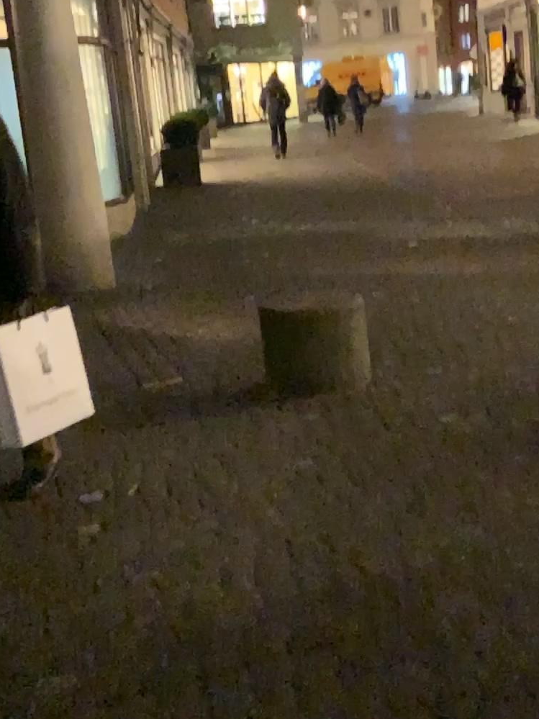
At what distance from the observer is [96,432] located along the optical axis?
482cm

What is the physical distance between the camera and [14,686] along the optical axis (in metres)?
2.72

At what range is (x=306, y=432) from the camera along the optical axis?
439 cm

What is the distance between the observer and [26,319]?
404cm

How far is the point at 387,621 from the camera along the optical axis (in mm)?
2767

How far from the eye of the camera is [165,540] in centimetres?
349

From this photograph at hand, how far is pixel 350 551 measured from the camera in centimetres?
322

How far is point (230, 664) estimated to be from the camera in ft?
8.76

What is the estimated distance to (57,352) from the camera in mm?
4116
